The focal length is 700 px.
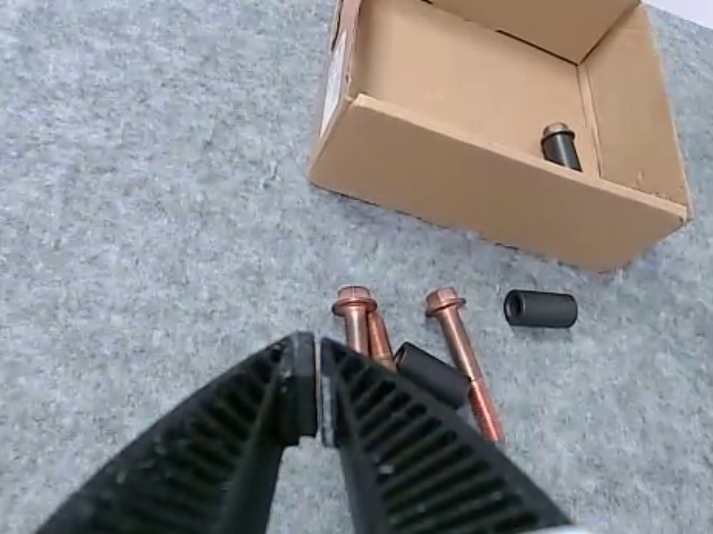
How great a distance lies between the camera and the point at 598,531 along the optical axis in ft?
1.03

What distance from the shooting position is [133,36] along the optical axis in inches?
14.95

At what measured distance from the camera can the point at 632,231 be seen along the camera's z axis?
35.8 centimetres

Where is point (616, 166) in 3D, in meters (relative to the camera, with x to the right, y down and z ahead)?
(0.151, -0.058, 0.407)

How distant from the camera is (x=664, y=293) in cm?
40.6

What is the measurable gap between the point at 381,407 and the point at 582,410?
0.26 m

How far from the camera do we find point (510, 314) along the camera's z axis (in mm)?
355

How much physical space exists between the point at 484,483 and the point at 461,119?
36.1 cm

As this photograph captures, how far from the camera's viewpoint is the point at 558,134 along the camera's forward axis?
0.42 meters

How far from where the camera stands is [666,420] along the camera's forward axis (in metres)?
0.36

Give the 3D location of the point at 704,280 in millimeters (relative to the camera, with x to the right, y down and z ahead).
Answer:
(207, 8, 422)

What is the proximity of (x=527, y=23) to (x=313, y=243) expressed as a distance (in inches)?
9.21

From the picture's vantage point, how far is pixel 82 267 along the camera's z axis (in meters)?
0.31

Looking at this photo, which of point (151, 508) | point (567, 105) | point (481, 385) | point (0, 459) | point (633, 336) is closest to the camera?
point (151, 508)

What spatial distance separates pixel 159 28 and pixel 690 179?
1.157 ft

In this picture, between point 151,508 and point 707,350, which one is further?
point 707,350

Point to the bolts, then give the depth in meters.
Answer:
(359, 319), 0.315 meters

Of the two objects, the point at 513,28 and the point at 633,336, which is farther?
the point at 513,28
